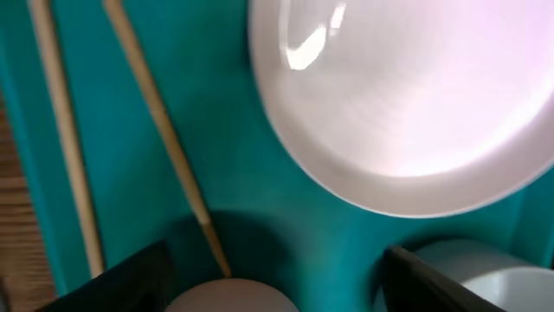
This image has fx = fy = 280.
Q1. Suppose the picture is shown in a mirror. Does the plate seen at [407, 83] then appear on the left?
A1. yes

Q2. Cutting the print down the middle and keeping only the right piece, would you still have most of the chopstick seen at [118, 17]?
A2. no

